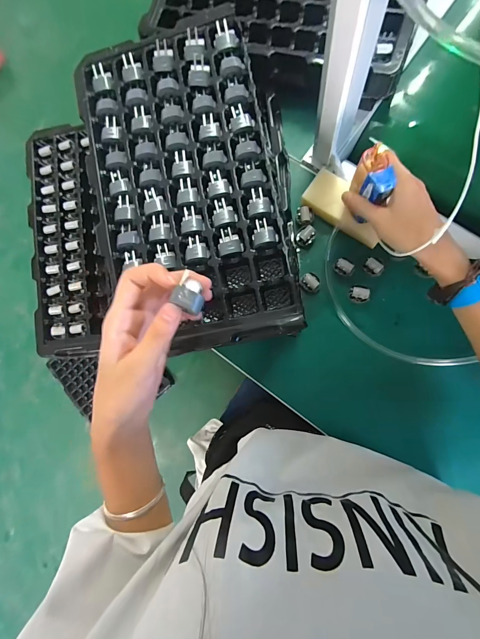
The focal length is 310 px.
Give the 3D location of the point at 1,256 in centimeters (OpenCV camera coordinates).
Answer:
(-108.4, -28.8, 143.4)

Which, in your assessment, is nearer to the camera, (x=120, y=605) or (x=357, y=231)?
(x=120, y=605)

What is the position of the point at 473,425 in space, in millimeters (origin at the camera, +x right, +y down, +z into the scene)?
(300, 136, 386)

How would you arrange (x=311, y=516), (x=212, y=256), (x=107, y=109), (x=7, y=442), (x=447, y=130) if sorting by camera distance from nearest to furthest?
(x=311, y=516)
(x=212, y=256)
(x=107, y=109)
(x=447, y=130)
(x=7, y=442)

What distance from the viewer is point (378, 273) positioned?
0.41 metres

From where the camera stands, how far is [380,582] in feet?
0.63

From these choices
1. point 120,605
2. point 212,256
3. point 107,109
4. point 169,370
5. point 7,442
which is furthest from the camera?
point 7,442

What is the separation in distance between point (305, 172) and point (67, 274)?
0.39 meters

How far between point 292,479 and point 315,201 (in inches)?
13.72

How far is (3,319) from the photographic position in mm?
1429

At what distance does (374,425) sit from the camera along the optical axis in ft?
1.36

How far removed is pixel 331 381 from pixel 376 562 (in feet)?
0.83

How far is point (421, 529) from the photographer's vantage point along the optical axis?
0.832ft

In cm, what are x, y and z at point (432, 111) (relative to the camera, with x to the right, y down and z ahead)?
(30.2, -32.7, 48.8)

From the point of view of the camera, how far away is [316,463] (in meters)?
0.34

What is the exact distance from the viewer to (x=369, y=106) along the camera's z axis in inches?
17.18

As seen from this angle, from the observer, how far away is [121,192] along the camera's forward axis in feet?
1.16

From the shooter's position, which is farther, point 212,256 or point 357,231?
point 357,231

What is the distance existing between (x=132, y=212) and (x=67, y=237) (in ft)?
0.64

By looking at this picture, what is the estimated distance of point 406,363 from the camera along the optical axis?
396 mm

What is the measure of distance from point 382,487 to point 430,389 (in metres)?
0.15

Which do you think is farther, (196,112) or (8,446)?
(8,446)

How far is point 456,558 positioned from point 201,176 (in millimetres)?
411
